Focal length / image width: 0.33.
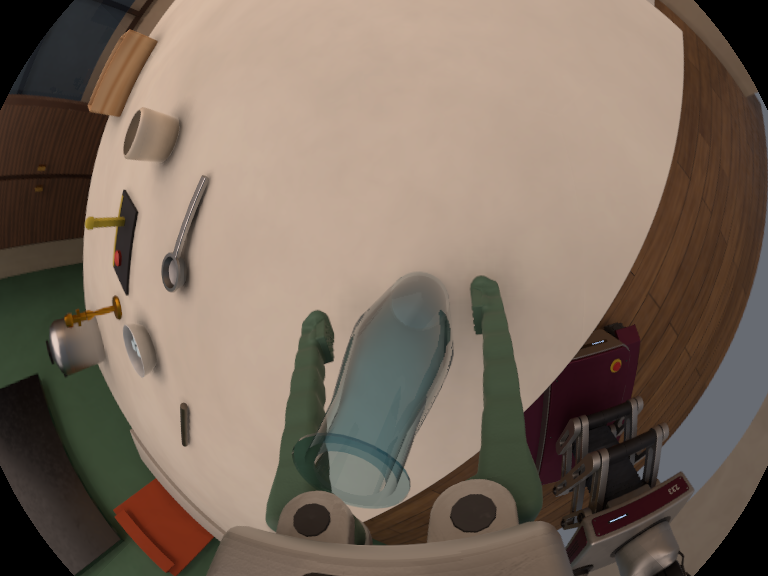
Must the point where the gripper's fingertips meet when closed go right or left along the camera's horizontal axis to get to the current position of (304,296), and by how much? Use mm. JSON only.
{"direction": "left", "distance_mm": 84}

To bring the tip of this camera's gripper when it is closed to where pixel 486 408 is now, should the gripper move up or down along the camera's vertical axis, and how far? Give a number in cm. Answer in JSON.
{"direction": "down", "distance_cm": 2.1}

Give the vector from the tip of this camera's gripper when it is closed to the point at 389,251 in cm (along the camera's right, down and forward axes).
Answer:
(-0.6, -4.3, 2.7)

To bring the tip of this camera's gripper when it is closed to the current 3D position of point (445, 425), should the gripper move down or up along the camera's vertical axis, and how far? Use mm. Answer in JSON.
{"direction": "down", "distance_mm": 115}

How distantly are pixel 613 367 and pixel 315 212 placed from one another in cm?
92.5

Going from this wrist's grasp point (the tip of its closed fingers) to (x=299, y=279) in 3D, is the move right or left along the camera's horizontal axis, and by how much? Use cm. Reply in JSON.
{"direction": "left", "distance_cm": 8.8}

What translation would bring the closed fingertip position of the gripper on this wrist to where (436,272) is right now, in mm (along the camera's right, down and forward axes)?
(30, -27, 20)

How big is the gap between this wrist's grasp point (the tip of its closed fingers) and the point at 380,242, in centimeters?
5.9

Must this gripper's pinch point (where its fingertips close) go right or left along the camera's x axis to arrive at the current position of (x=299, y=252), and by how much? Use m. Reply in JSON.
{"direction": "left", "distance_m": 0.087}

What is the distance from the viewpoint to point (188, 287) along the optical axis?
27.9cm

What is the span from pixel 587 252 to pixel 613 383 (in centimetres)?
81.2

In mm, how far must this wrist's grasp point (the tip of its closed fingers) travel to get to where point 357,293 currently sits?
53

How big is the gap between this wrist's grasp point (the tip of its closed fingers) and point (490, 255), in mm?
80

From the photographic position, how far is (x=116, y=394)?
2.072 ft

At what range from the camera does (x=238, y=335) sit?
0.262m

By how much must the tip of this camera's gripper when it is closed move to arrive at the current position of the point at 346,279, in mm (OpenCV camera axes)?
(-42, -22, 41)

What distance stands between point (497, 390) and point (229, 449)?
47.9 cm

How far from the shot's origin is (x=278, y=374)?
25.4 centimetres

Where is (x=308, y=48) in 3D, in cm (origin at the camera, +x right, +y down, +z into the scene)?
(-8.3, -26.3, 18.3)

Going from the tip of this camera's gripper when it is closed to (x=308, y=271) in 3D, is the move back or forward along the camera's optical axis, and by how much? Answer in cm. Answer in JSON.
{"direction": "forward", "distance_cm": 4.9}
